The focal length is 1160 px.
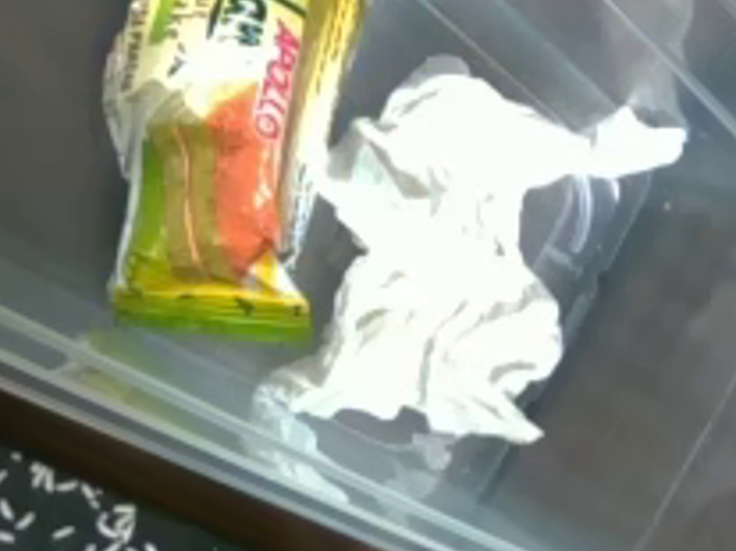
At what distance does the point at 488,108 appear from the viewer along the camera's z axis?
0.301 meters

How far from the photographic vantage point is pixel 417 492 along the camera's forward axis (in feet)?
1.211

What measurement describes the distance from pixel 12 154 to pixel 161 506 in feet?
0.364

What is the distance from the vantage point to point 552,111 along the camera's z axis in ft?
1.125

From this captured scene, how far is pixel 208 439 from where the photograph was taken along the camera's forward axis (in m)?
0.300

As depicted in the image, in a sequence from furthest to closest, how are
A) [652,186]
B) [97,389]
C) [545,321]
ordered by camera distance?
[652,186] → [545,321] → [97,389]

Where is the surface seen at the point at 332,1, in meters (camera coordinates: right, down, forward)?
(-0.009, -0.060, 0.256)

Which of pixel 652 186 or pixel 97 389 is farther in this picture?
pixel 652 186

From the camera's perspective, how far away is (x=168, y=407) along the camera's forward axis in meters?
0.297

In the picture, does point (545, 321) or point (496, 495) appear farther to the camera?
point (496, 495)

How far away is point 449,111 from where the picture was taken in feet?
0.980

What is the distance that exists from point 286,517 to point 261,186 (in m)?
0.129

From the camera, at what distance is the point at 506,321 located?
12.76 inches

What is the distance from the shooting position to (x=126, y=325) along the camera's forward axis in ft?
0.959

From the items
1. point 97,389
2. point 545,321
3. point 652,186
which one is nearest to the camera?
point 97,389

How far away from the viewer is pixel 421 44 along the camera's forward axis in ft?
1.071

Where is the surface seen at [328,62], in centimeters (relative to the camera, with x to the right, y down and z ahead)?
(-1.0, -4.7, 26.0)

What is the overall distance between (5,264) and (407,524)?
0.457ft

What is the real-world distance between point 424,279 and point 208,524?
0.096 metres

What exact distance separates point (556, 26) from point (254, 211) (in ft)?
0.386

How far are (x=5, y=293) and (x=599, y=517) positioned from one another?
17.9 centimetres

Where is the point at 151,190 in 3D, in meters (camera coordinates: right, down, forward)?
(-0.050, -0.019, 0.259)
